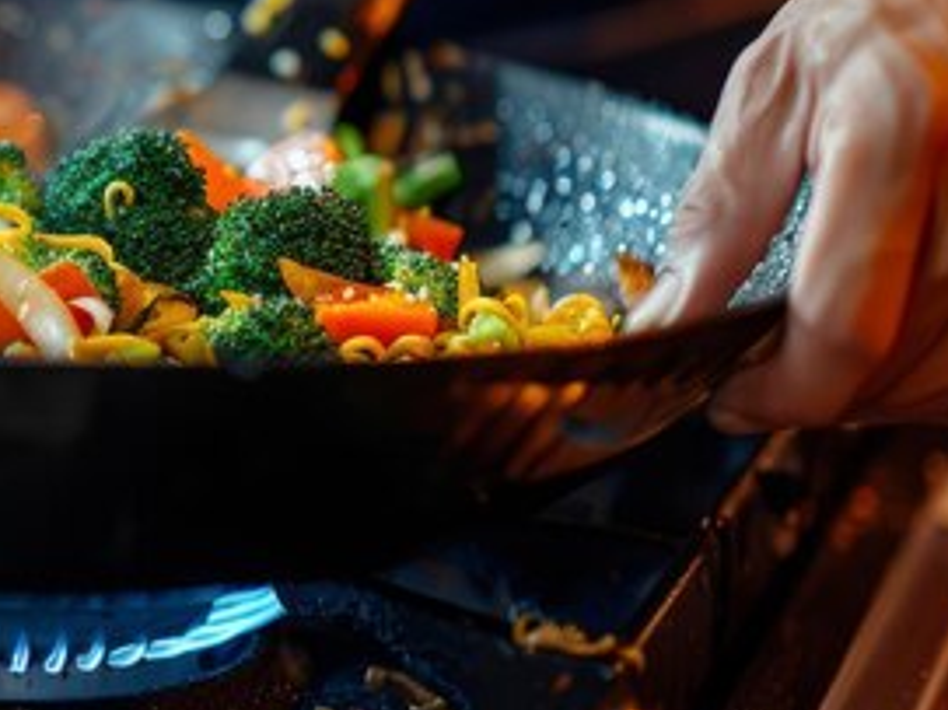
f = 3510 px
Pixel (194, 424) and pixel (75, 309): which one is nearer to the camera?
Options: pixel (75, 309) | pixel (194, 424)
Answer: pixel (194, 424)
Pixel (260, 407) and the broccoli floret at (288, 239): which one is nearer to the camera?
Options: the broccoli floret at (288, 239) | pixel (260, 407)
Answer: pixel (260, 407)
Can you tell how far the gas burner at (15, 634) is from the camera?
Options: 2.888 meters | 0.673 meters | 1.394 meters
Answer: 0.673 meters
